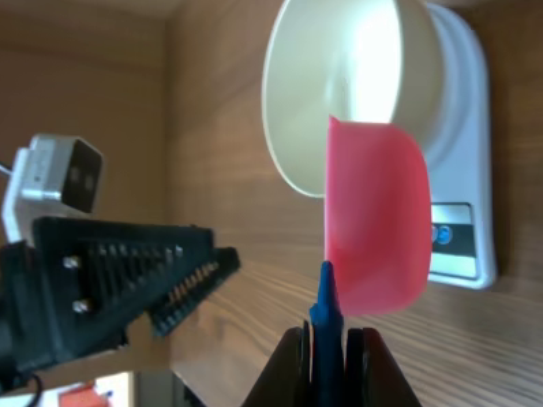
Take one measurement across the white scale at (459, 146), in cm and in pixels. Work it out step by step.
Real size ≈ 19.7 cm
Edge pixels: (453, 13), (462, 286)
Size in the image = √((462 − 453)² + (286 − 13)²) = 273 px
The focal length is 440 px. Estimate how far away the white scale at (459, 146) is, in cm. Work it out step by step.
Depth = focal length × real size ÷ size in the image = 440 × 19.7 ÷ 273 = 31.8 cm
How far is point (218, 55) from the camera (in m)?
0.74
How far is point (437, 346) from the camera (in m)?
0.36
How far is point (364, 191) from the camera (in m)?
0.13
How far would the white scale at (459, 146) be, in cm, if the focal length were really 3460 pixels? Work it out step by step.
Depth = focal length × real size ÷ size in the image = 3460 × 19.7 ÷ 273 = 249.7 cm
